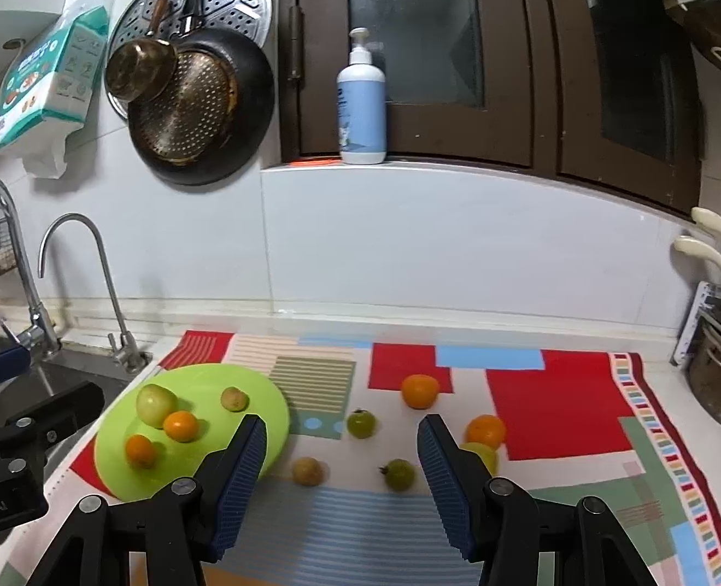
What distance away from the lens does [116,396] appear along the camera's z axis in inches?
14.98

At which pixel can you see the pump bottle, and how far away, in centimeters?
(362, 107), 37.0 centimeters

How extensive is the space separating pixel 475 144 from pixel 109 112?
22.25 inches

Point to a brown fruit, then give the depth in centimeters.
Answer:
(307, 471), 25.2 centimeters

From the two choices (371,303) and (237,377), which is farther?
(371,303)

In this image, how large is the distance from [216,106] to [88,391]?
0.353 m

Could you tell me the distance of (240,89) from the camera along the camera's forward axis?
324mm

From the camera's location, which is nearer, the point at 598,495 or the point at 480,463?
the point at 480,463

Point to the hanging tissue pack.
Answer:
[50, 83]

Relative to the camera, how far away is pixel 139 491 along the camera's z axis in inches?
8.39

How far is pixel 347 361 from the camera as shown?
0.433 meters

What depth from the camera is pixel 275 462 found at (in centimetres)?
28.0

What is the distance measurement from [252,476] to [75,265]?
67.4 centimetres

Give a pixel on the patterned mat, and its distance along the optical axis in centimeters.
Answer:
[556, 403], 35.0 centimeters

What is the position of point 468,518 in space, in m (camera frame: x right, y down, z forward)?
(0.026, 0.051, 0.063)

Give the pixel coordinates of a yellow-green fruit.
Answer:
[485, 455]

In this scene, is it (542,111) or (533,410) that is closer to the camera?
(533,410)

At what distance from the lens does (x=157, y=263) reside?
473 mm

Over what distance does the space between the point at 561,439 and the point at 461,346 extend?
0.192 metres

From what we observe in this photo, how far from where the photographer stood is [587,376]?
38.5 cm

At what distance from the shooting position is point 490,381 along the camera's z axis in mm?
397

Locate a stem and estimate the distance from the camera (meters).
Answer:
[384,470], 0.256 meters

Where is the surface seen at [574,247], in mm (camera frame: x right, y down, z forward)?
(296, -70, 398)
